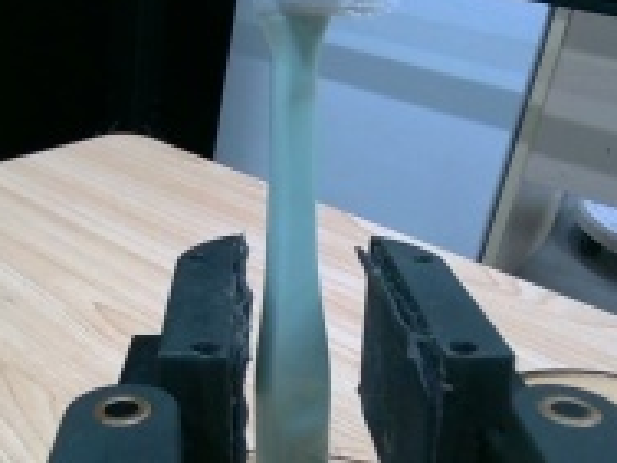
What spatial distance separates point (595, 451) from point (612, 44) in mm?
1387

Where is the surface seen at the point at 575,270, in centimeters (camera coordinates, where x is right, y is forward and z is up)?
(67.9, 189.1, -10.3)

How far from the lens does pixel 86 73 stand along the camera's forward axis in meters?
1.544

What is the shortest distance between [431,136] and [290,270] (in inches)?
56.69

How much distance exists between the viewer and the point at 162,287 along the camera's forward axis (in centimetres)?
32.9

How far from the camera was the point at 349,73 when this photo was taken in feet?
5.027

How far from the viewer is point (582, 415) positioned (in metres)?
0.073

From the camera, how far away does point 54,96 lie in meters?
1.499

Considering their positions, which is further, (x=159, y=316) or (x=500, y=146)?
(x=500, y=146)

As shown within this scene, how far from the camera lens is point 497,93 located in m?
1.408

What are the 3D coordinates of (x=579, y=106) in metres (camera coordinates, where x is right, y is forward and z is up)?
(0.495, 1.371, 0.229)

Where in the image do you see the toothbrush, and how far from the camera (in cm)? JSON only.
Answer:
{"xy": [293, 303], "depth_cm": 8.8}

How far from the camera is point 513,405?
0.073m

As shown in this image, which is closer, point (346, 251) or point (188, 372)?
point (188, 372)

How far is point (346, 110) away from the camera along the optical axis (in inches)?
61.43

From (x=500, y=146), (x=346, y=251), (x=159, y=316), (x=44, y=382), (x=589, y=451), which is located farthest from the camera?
(x=500, y=146)

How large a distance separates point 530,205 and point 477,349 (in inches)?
64.73

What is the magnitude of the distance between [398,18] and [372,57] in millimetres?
95
